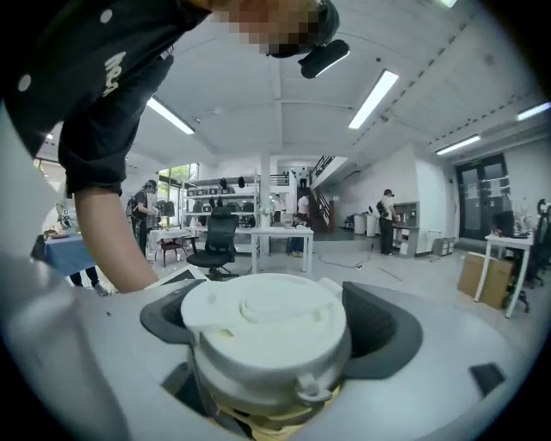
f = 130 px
The camera is separated from the surface at (349, 232) by 439 centimeters.
Measured from the camera, the surface at (323, 224) sits behind the surface at (225, 189) by 218 centimeters.
The range from the camera to the surface at (286, 247) is 340 centimeters.
